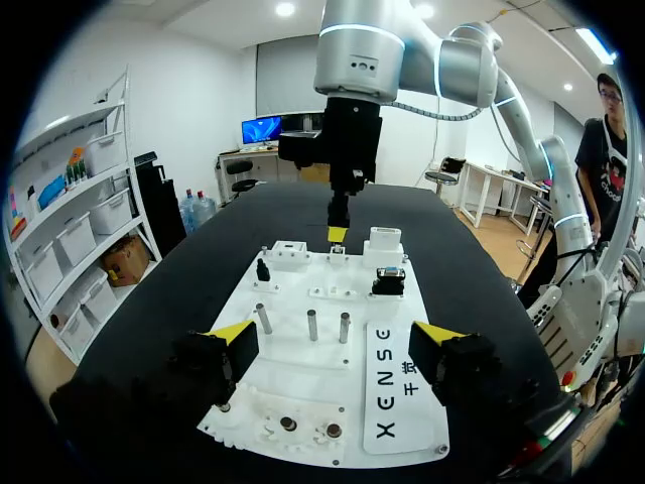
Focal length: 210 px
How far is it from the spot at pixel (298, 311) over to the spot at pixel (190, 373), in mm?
192 mm
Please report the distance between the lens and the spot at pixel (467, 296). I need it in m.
0.255 m
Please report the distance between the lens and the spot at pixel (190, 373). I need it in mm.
52 mm
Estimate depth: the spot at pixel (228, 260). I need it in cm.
33.9 cm
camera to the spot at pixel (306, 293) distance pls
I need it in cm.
26.8 cm
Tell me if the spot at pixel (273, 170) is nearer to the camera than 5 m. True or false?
true
